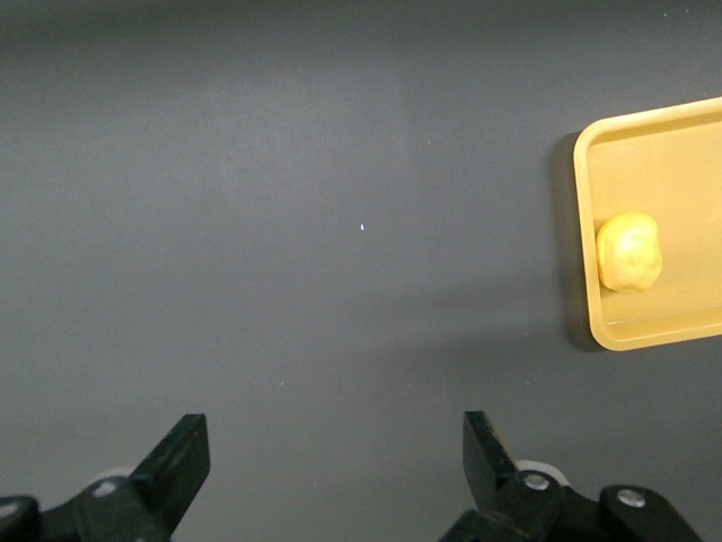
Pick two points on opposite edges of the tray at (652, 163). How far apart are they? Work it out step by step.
Real size ≈ 26.4 cm
Opposite edges: (648, 111), (648, 346)
Size in the image = 346 - 111 = 235 px
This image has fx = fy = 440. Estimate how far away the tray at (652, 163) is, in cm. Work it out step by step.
Depth = focal length * real size / size in the image = 440 * 26.4 / 235 = 49.4 cm
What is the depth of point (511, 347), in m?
0.534
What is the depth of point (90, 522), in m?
0.092
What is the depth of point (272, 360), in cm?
54.0
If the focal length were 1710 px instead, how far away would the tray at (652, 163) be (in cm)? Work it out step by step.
Depth = focal length * real size / size in the image = 1710 * 26.4 / 235 = 192.1 cm
